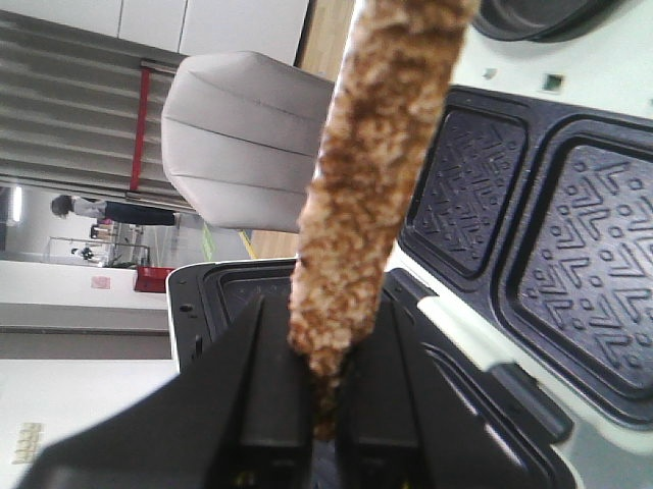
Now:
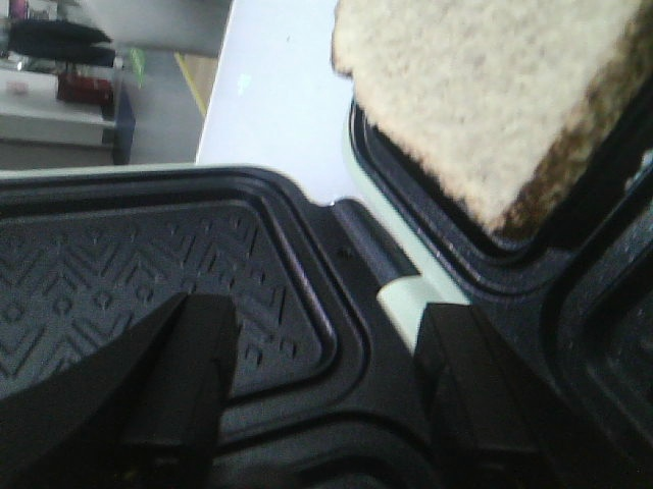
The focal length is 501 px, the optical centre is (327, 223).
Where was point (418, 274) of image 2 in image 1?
[438, 295]
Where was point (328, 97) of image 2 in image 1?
hidden
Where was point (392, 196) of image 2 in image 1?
[421, 263]
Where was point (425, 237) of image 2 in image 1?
[439, 277]
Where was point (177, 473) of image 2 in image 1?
on the gripper
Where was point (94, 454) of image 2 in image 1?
on the gripper
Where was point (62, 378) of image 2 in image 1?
on the gripper
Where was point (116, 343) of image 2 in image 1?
on the gripper
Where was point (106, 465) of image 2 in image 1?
on the gripper
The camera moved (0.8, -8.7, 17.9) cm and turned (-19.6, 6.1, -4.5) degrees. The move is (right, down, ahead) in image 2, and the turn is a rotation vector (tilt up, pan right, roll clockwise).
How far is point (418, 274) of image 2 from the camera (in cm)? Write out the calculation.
Match in image 1: (438, 295)
Lens distortion: small
Without the rotation = (438, 295) rotated by (19.6, -6.1, 4.5) degrees = (384, 128)
Shift in y = 128 - 274 = -146 px
Pixels from centre = 128 - 223 = -95 px
Depth = (focal length * move down - pixels from centre * move ahead) / shift = (501 * (-8.7) - (-95) * 17.9) / (-146) = (-4358.7 - (-1700.5)) / (-146) = -2658.2 / (-146) = 18.2 cm
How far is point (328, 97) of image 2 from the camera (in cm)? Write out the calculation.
Match in image 1: hidden, so can't triangulate
Depth by eye ≈ 35.2 cm
